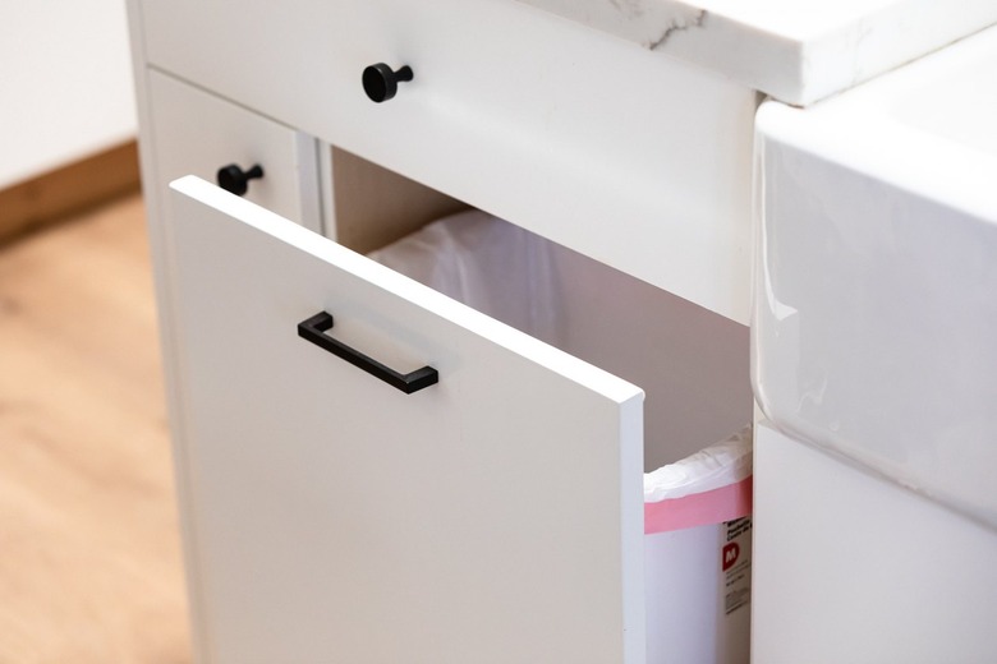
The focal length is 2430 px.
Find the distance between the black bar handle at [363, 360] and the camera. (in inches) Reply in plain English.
Seen from the camera, the black bar handle at [363, 360] lies at a depth of 76.9 in.

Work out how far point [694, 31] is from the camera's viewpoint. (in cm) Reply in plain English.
The estimated depth of point [694, 31] from the camera is 186.7 cm.

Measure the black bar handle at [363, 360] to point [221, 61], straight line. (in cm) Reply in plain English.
The straight-line distance between the black bar handle at [363, 360] and point [221, 61] is 51.6 cm.

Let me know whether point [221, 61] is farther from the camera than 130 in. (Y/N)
N

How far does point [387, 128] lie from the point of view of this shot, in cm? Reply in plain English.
From where the picture was taken, point [387, 128] is about 220.6 cm away.

